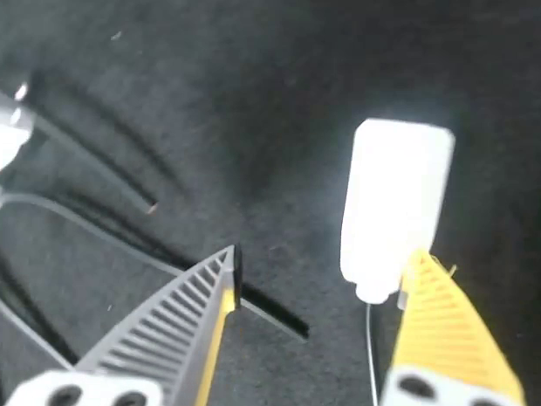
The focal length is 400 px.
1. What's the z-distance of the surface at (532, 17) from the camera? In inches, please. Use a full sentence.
Seen from the camera, the surface at (532, 17) lies at a depth of 5.0 in.
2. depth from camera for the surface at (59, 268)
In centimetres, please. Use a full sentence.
Along the camera's viewing axis, the surface at (59, 268) is 16.2 cm out.
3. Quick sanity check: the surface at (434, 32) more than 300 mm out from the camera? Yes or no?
no
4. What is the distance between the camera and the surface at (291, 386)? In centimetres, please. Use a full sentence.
The estimated depth of the surface at (291, 386) from the camera is 16.7 cm.
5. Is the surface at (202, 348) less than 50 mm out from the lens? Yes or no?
no
